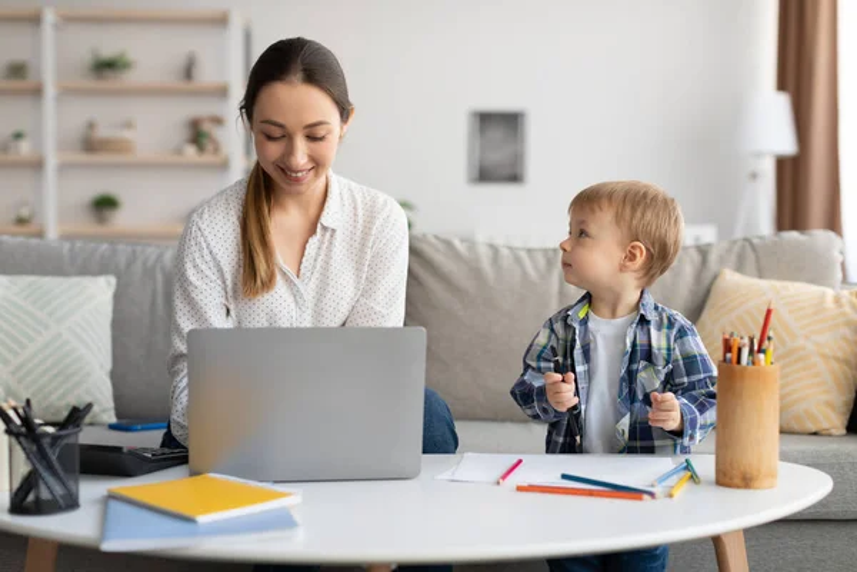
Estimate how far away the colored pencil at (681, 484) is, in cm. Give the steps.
Edge pixels: (691, 472), (668, 497)
Physical size across the line of sight: about 3.9 cm
Size in pixels = sqrt((691 - 668)^2 + (497 - 472)^2) = 34 px
Focal length: about 1010 px
Depth = focal length * physical size / size in pixels = 1010 * 3.9 / 34 = 115.9 cm
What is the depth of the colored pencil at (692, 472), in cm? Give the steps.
Edge pixels: (685, 458), (699, 484)
Physical size across the line of sight: about 3.5 cm
Size in pixels = sqrt((699 - 685)^2 + (484 - 458)^2) = 30 px
Depth = focal length * physical size / size in pixels = 1010 * 3.5 / 30 = 117.8 cm
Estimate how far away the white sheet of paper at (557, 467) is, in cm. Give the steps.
Edge pixels: (450, 468), (666, 471)
Physical size across the line of sight: about 27.4 cm
Size in pixels = sqrt((666 - 450)^2 + (471 - 468)^2) = 216 px
Depth = focal length * physical size / size in pixels = 1010 * 27.4 / 216 = 128.1 cm
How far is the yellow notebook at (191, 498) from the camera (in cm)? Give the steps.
Edge pixels: (107, 493), (299, 501)
Physical size across the line of sight: about 20.1 cm
Size in pixels = sqrt((299 - 107)^2 + (501 - 493)^2) = 192 px
Depth = focal length * physical size / size in pixels = 1010 * 20.1 / 192 = 105.7 cm
